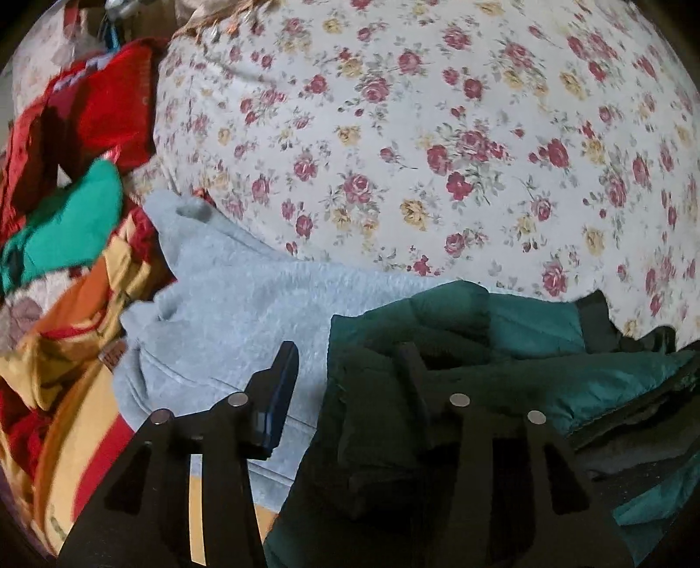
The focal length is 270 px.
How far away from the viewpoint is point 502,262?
20.0cm

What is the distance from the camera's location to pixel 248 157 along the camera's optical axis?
275mm

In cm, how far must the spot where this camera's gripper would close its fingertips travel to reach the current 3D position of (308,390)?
6.9

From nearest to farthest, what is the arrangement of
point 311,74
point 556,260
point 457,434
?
1. point 457,434
2. point 556,260
3. point 311,74

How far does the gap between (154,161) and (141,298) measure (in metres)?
0.274

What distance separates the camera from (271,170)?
26.7 cm

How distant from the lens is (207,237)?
0.244 m

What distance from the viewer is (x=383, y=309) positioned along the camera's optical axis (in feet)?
0.578

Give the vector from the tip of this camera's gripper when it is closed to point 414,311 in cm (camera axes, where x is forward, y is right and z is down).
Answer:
(3.7, 4.3, -1.9)

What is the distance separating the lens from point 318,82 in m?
0.242

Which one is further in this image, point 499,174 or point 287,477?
point 499,174

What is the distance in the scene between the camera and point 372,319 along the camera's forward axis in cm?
16.8

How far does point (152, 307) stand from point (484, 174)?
34.9 cm

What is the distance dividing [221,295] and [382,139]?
0.678 ft

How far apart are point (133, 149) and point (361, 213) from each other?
44.9cm

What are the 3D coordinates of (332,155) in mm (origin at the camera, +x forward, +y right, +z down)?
(245, -14, -130)

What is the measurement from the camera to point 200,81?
0.945 ft

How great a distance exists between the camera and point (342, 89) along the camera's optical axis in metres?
0.233

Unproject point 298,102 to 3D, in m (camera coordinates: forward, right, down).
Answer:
(0.257, -0.056, -0.214)

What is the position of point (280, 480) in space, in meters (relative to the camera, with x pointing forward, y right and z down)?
(0.141, -0.044, 0.129)

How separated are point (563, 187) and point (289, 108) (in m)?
0.299

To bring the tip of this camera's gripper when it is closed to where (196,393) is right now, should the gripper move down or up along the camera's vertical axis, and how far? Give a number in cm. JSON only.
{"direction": "down", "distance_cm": 4.1}

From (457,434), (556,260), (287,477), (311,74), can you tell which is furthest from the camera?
(311,74)

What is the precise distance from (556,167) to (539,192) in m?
0.031

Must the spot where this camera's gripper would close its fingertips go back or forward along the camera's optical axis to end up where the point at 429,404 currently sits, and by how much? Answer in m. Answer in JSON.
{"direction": "back", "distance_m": 0.057}

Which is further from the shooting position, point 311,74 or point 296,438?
point 311,74

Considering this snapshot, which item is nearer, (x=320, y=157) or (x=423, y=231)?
(x=423, y=231)
